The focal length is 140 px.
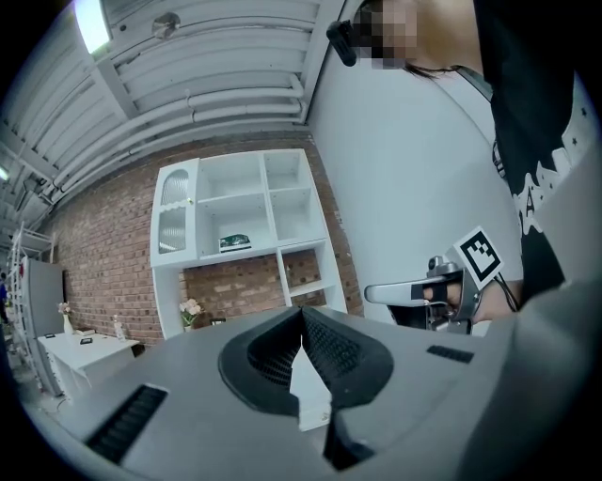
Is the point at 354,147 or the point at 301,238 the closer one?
the point at 301,238

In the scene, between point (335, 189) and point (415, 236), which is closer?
point (415, 236)

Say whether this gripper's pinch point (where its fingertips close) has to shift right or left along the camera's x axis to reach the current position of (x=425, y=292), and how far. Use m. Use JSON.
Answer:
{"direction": "right", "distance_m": 0.137}

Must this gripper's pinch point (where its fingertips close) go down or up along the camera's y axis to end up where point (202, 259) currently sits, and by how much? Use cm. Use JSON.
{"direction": "down", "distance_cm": 5.6}

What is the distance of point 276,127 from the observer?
129.7 cm

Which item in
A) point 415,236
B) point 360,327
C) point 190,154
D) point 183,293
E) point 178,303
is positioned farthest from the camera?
point 190,154

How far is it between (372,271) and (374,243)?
0.664ft

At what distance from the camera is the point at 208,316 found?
0.808m

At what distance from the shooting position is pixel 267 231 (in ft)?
3.153

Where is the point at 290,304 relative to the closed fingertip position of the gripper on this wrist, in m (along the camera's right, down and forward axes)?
(-0.058, 0.279, 0.558)

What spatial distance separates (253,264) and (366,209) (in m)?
0.866

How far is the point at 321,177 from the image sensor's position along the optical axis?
1246 mm

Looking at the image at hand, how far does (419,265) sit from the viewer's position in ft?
1.945

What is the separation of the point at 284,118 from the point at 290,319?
1644 millimetres

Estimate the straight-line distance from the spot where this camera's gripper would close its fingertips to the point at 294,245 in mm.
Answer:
623

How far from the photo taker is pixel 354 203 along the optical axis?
3.288 feet

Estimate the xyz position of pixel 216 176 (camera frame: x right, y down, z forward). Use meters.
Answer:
(-0.610, -0.458, 0.903)

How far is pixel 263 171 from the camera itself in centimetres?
80.4

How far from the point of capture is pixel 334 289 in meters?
0.769

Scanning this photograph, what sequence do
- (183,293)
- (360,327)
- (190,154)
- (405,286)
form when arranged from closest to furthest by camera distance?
(360,327) → (405,286) → (183,293) → (190,154)

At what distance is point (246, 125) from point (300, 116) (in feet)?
1.845

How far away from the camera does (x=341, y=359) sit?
2.52 inches

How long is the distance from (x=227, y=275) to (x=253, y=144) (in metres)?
1.214

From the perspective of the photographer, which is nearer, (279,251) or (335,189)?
(279,251)

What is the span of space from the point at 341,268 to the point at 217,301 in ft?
3.114

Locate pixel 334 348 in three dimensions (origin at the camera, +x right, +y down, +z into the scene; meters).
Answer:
(0.020, 0.065, 0.071)

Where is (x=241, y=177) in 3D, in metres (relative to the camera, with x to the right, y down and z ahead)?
(-0.454, -0.474, 0.997)
